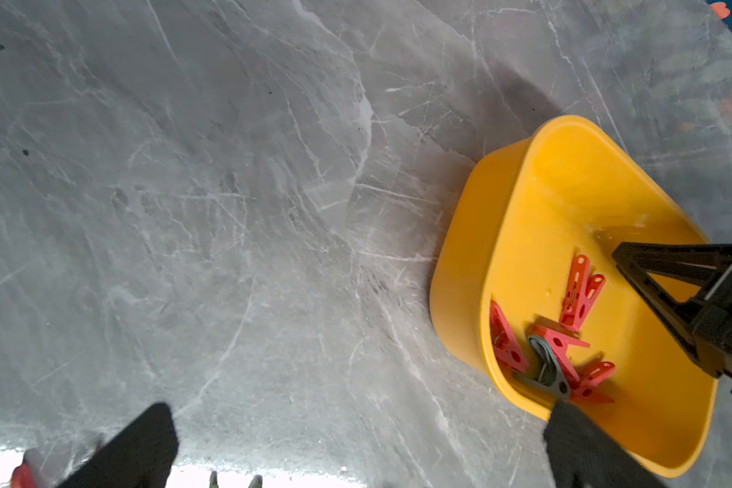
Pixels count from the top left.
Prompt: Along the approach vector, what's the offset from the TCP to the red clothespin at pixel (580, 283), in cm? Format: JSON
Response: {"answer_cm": 18.7}

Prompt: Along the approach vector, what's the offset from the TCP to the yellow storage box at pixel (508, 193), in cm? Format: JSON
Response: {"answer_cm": 12.5}

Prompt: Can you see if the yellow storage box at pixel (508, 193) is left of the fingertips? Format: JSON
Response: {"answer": false}

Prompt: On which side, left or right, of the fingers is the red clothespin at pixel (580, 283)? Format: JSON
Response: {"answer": "right"}

